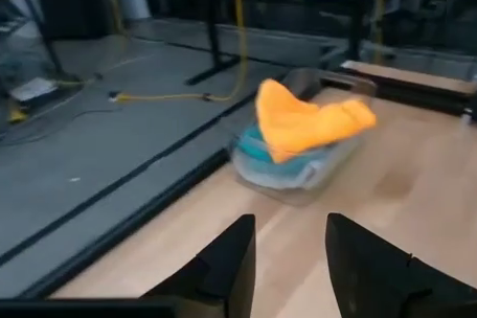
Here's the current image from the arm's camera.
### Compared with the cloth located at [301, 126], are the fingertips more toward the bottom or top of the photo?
bottom

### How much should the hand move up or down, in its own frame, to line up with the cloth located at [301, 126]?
4.6 centimetres down

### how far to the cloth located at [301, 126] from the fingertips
about 40.0 centimetres

